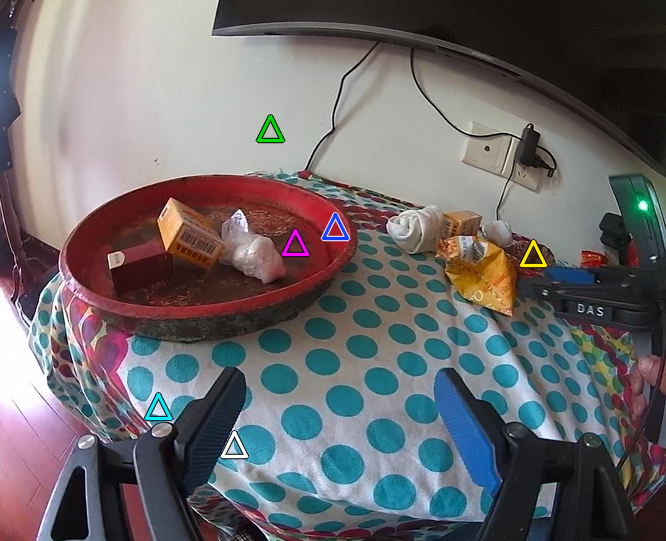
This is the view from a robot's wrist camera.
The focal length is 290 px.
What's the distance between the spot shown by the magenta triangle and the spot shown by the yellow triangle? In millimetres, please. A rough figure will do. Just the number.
308

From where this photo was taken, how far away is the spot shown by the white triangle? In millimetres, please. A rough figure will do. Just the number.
136

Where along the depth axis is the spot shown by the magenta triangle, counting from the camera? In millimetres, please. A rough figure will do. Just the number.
339

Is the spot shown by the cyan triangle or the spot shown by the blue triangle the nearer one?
spot shown by the cyan triangle

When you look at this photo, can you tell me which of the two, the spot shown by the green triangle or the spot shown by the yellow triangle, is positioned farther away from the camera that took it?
spot shown by the green triangle

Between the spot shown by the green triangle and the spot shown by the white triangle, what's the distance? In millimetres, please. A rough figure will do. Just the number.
581

